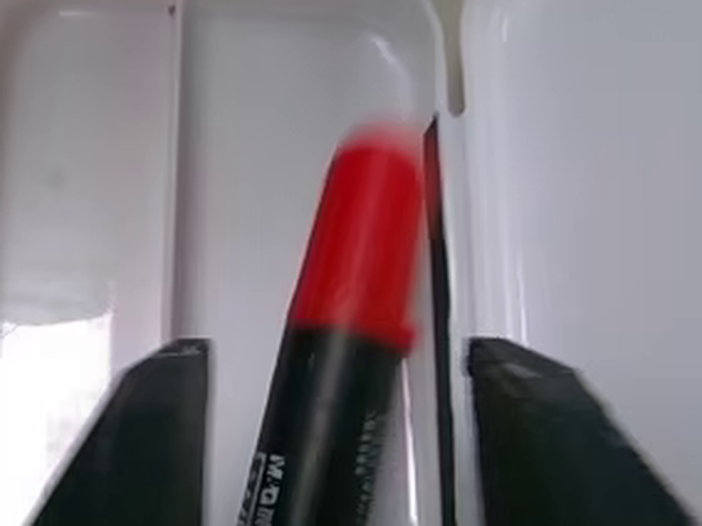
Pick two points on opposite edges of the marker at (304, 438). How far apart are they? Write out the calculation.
True span ≈ 1.8 cm
Edges: (263, 429), (378, 456)
Span in the image = √((378 − 263)² + (456 − 429)²) = 118 px
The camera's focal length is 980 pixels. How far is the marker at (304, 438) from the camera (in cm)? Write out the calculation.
Depth = focal length × true span / span in the image = 980 × 1.8 / 118 = 14.9 cm
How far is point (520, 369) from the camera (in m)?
0.11
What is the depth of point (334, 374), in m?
0.15
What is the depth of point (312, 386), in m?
0.15
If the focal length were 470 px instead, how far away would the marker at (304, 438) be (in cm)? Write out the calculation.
Depth = focal length × true span / span in the image = 470 × 1.8 / 118 = 7.2 cm
